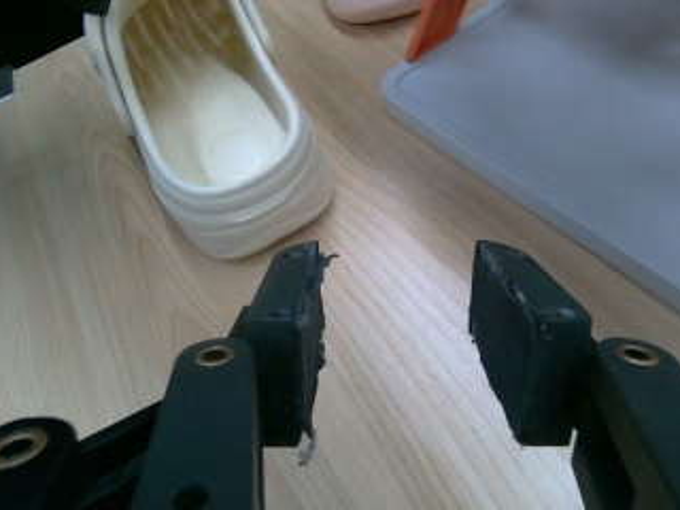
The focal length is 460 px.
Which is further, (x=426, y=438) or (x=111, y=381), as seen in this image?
(x=111, y=381)

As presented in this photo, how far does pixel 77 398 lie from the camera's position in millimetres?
222

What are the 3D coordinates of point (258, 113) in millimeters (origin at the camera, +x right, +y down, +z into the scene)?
(-45, -78, 257)

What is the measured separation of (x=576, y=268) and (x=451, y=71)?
0.479 ft

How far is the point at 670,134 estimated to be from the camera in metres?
0.22

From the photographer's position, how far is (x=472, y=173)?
0.798 feet

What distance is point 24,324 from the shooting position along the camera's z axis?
25.3cm

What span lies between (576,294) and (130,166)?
0.27 meters

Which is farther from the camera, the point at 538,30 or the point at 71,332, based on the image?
the point at 538,30

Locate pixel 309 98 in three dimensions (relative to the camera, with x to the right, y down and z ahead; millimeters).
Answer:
(-20, -103, 305)

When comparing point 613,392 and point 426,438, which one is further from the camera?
point 426,438

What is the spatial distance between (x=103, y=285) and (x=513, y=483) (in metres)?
0.22

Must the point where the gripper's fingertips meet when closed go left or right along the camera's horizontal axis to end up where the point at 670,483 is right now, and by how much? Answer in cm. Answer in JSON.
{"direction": "right", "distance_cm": 2.0}

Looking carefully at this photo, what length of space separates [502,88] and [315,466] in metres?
0.22

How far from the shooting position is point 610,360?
2.56 inches

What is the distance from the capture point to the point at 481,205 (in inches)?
9.09

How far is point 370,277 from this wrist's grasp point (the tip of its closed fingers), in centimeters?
11.0

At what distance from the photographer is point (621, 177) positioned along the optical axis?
211 millimetres

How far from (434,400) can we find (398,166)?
0.425 feet

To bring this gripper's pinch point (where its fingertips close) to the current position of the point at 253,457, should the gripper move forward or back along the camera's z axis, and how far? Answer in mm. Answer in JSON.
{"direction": "back", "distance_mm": 57}

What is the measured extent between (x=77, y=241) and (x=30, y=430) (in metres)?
0.25

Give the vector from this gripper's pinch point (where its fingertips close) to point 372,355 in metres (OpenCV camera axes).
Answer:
(0.001, 0.037, 0.089)

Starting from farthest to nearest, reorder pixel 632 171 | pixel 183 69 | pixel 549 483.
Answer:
pixel 183 69 → pixel 632 171 → pixel 549 483

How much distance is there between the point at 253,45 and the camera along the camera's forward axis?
9.35 inches

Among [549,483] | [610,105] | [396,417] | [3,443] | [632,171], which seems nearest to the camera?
[3,443]

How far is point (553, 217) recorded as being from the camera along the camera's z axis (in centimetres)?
21.4

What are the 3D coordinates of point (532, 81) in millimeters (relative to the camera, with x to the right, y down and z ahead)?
(111, -100, 260)
